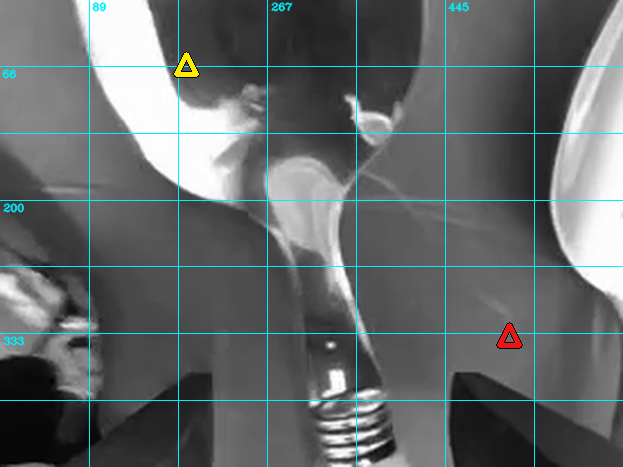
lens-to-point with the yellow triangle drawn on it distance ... 85 millimeters
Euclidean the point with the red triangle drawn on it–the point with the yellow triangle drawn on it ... 65 millimeters
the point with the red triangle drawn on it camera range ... 116 millimeters
